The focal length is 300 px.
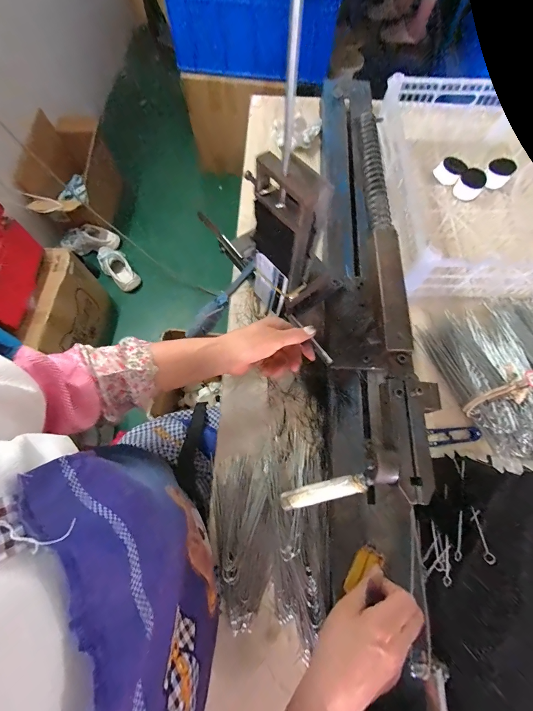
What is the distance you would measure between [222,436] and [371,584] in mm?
248

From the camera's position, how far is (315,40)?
101.7 cm

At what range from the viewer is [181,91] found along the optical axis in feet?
3.868

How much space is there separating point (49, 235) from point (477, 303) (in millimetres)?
1474

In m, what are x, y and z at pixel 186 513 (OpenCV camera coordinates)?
(-0.085, 0.166, 0.315)

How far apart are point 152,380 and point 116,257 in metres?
1.108

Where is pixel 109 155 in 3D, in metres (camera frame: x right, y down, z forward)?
(-0.636, -0.807, 1.212)

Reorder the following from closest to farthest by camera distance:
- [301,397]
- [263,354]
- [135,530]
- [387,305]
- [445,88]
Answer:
[135,530] → [387,305] → [263,354] → [301,397] → [445,88]

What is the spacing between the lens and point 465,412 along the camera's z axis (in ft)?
1.466

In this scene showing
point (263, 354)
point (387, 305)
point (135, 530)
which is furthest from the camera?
point (263, 354)

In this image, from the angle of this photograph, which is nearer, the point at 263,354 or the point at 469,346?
the point at 263,354

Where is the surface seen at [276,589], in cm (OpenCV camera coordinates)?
(1.2, 29.6, 37.9)

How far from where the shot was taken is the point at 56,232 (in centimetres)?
121.9

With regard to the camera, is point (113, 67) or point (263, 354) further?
point (113, 67)

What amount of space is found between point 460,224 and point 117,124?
51.95 inches

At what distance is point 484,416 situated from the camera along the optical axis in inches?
17.08

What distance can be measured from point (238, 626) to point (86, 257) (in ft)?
4.747

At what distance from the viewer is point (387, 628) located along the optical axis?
28.2 cm

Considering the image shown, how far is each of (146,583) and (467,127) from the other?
900 mm

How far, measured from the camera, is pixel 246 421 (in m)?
0.451

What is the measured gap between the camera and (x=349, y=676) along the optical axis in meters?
0.268

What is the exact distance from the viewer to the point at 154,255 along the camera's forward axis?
1399 mm
